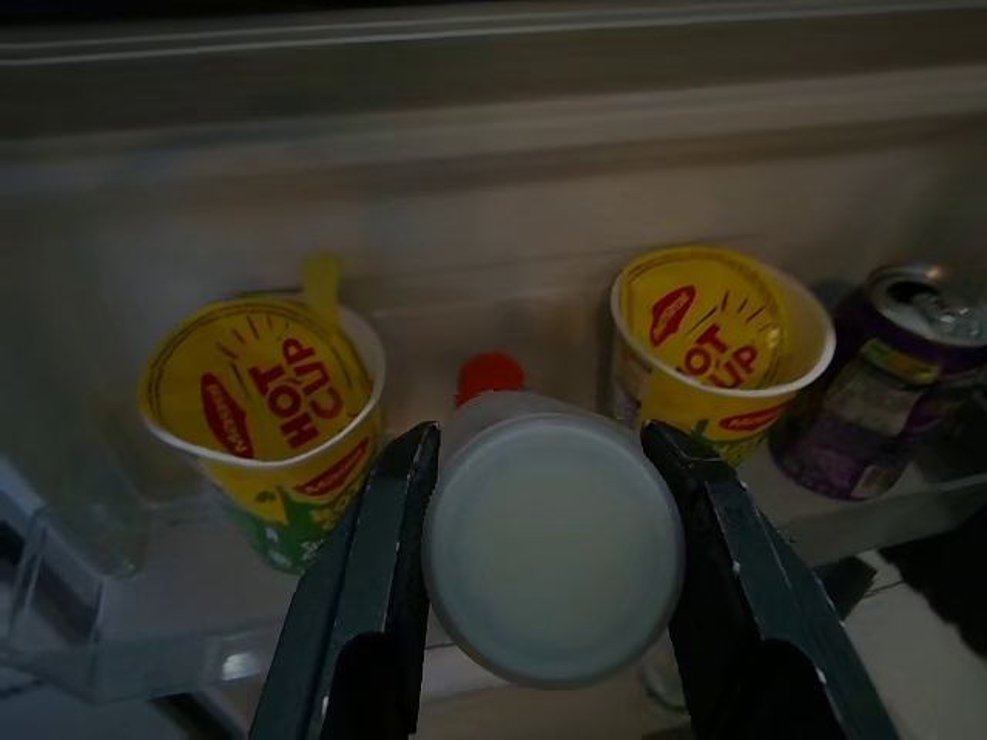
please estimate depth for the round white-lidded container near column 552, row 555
About 0.085 m
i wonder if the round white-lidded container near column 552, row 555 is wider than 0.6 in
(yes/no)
Yes
